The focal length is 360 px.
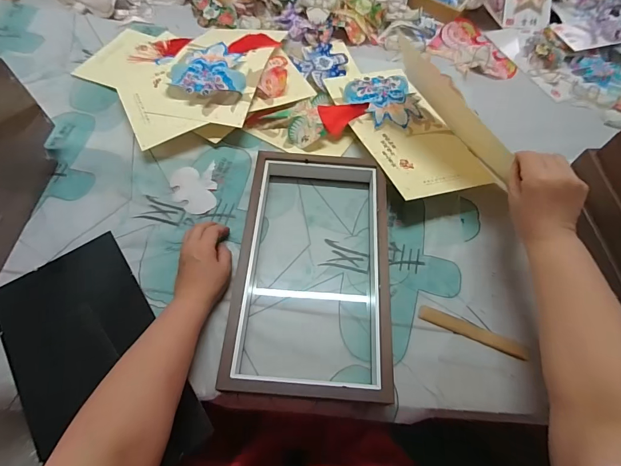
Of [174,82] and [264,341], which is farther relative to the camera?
[174,82]

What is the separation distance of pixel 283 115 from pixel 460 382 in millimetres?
504

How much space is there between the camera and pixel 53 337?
46.9 centimetres

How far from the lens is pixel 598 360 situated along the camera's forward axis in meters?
0.344

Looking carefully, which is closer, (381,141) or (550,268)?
(550,268)

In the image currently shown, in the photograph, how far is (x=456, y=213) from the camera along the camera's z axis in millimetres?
581

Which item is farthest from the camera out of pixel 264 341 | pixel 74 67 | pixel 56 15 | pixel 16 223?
pixel 56 15

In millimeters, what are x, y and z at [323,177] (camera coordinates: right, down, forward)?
(22, -91, 589)

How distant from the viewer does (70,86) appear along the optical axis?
2.265ft

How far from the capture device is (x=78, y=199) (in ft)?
1.875

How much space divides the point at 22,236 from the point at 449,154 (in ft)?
2.217

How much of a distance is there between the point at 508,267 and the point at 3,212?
0.726 meters

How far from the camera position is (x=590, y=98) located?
732 mm

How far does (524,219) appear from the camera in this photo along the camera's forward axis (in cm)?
42.2

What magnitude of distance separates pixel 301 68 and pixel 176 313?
52.6cm

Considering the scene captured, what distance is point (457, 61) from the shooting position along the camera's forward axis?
2.557ft

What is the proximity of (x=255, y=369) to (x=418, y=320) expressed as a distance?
8.82 inches

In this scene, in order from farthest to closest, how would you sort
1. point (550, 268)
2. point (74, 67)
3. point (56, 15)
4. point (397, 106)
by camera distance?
1. point (56, 15)
2. point (74, 67)
3. point (397, 106)
4. point (550, 268)

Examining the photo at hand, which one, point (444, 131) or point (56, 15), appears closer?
point (444, 131)

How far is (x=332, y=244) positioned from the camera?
0.543 m

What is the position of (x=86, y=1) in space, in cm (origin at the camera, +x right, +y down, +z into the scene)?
(-50.5, -52.1, 81.6)

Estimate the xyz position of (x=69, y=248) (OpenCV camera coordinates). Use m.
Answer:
(-0.353, 0.023, 0.531)

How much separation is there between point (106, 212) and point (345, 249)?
14.49 inches
